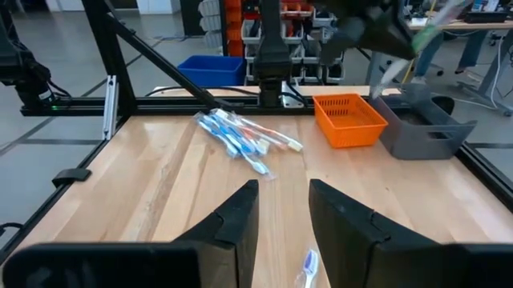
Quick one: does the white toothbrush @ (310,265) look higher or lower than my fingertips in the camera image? Lower
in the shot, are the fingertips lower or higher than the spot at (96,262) Higher
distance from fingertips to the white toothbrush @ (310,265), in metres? Around 0.261 meters
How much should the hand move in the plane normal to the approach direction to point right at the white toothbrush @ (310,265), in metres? Right by 0.056 meters and down by 0.201 meters
